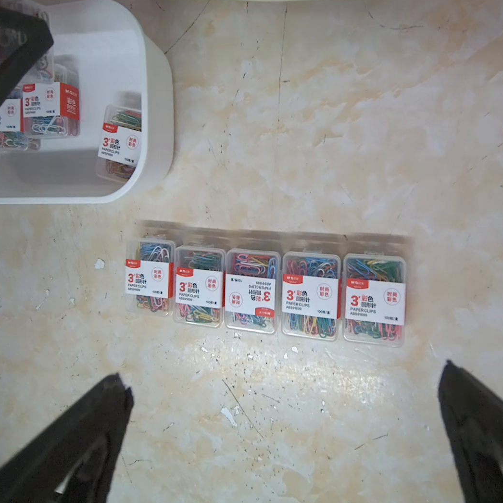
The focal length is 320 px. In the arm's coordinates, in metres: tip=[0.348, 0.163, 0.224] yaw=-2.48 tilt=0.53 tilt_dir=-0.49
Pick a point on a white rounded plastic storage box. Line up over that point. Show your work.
White rounded plastic storage box: at (103, 44)
Where the gripper would land: (336, 274)
Error right in the image ≈ -0.240 m
Error up in the image ≈ 0.210 m
Image right, in the arm's axes = (cos(yaw), sin(yaw)) = (cos(-2.48), sin(-2.48)) = (-0.789, -0.614)
Image up, in the arm's axes = (-sin(yaw), cos(yaw)) = (0.614, -0.789)
Move = error right × image right + error up × image up = -0.240 × (-0.789, -0.614) + 0.210 × (0.614, -0.789) = (0.318, -0.018) m
New position = tip + move = (0.348, 0.163) + (0.318, -0.018) = (0.666, 0.145) m
Distance to move = √(0.318² + (-0.018)²) = 0.319 m
Lined up before moving (within 0.02 m)? 0.319 ≥ 0.02, so no
